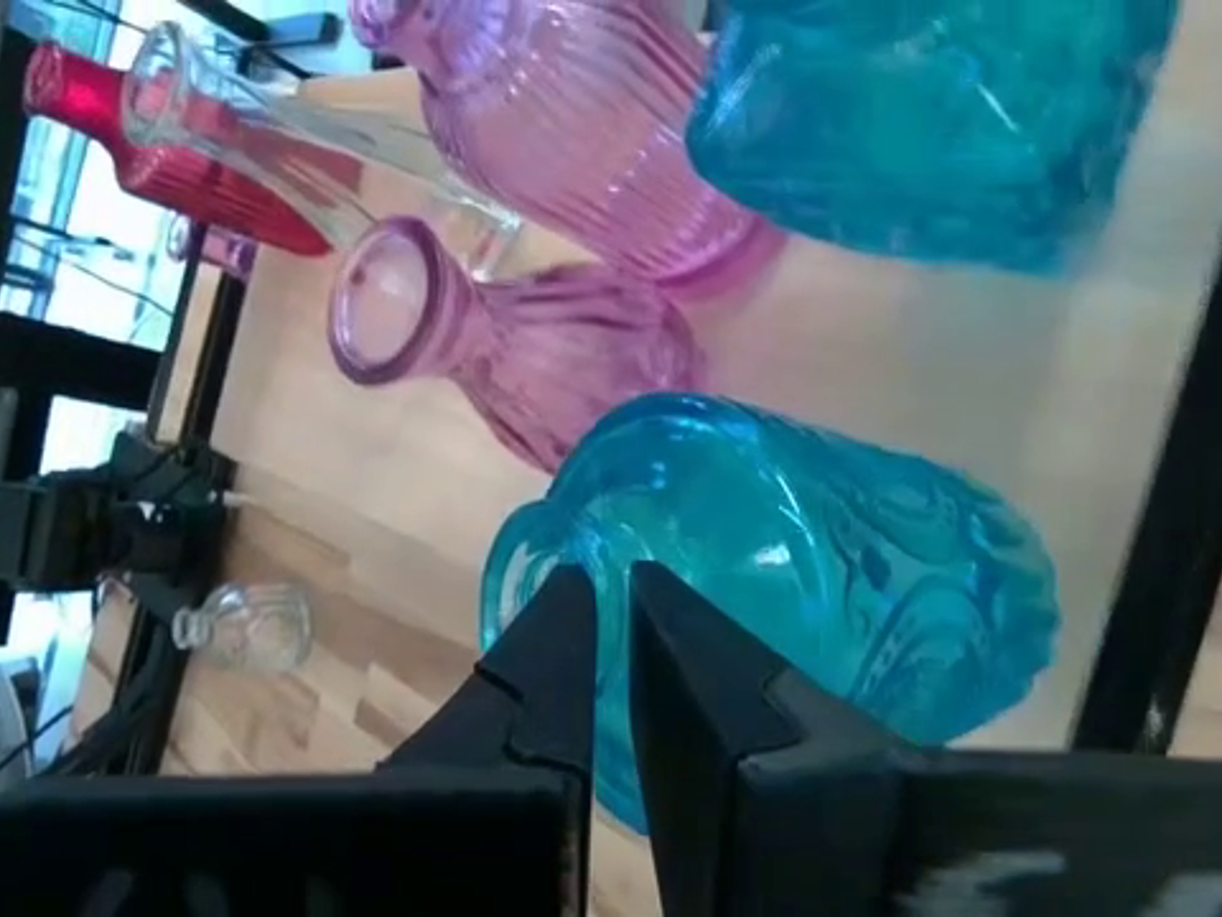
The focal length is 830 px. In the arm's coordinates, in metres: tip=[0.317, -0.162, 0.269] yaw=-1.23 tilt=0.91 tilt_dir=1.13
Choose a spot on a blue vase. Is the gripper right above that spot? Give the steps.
Blue vase: at (851, 548)
Spot straight below the gripper: (929, 624)
Error right in the picture ~ 0.017 m (measured in the arm's xy plane; from this camera angle, the point appears left of the landing spot)
Error up in the picture ~ 0.009 m
Picture right, in the arm's axes = (cos(yaw), sin(yaw)) = (cos(-1.23), sin(-1.23)) = (0.334, -0.942)
Picture up, in the arm's axes = (-sin(yaw), cos(yaw)) = (0.942, 0.334)
Move = error right * picture right + error up * picture up = 0.017 * (0.334, -0.942) + 0.009 * (0.942, 0.334) = (0.014, -0.013) m
Goal = tip + move = (0.317, -0.162) + (0.014, -0.013) = (0.331, -0.175) m
Distance to move = sqrt(0.014**2 + (-0.013)**2) = 0.019 m
Lined up (within 0.02 m)? 0.019 < 0.02, so yes
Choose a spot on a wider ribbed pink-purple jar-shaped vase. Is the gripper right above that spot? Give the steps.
Wider ribbed pink-purple jar-shaped vase: at (556, 77)
Spot straight below the gripper: (929, 624)
Error right in the picture ~ -0.032 m
Error up in the picture ~ 0.111 m
Picture right, in the arm's axes = (cos(yaw), sin(yaw)) = (cos(-1.23), sin(-1.23)) = (0.334, -0.942)
Picture up, in the arm's axes = (-sin(yaw), cos(yaw)) = (0.942, 0.334)
Move = error right * picture right + error up * picture up = -0.032 * (0.334, -0.942) + 0.111 * (0.942, 0.334) = (0.094, 0.067) m
Goal = tip + move = (0.317, -0.162) + (0.094, 0.067) = (0.411, -0.095) m
Distance to move = sqrt(0.094**2 + 0.067**2) = 0.115 m
Lined up (within 0.02 m)? 0.115 >= 0.02, so no
